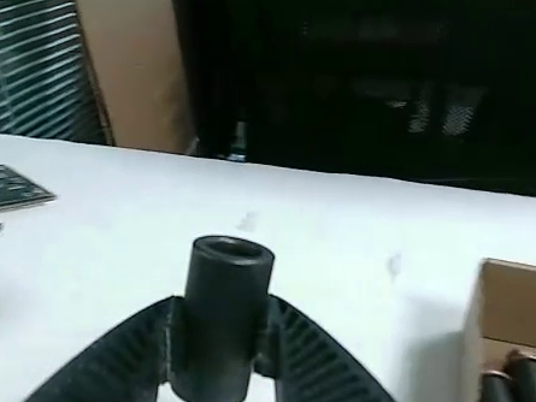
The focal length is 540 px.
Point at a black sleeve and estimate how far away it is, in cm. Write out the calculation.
Location: (228, 272)
Edges: (169, 318), (266, 327)
Size in pixels = √((266 - 169)² + (327 - 318)²) = 97 px
True size ≈ 2.3 cm
Depth = focal length · true size / size in pixels = 540 · 2.3 / 97 = 12.8 cm
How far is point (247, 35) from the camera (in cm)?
56.1
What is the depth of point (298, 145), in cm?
63.3
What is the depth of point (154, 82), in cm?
134.1
